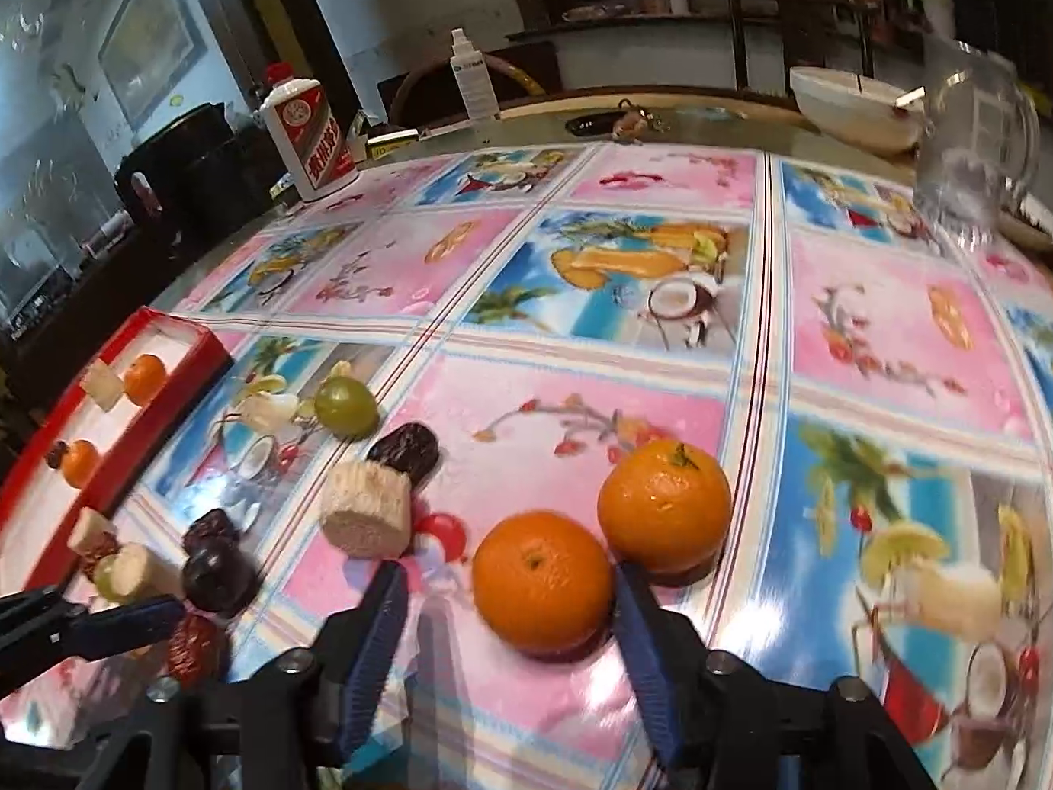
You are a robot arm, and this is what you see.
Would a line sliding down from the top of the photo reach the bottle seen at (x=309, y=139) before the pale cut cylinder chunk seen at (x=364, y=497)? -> yes
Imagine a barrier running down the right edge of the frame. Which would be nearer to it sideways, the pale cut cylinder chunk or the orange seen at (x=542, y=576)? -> the orange
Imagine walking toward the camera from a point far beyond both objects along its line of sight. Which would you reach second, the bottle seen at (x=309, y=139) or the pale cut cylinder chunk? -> the pale cut cylinder chunk
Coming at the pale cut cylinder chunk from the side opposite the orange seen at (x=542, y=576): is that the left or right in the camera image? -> left
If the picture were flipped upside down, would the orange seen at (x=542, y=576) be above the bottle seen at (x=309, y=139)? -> yes
